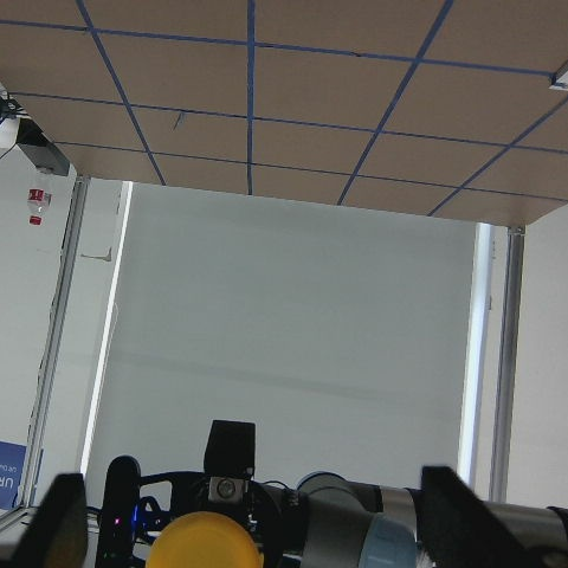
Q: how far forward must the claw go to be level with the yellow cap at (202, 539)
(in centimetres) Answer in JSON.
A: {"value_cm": 5.3}
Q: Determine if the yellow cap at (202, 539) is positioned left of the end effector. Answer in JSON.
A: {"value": true}
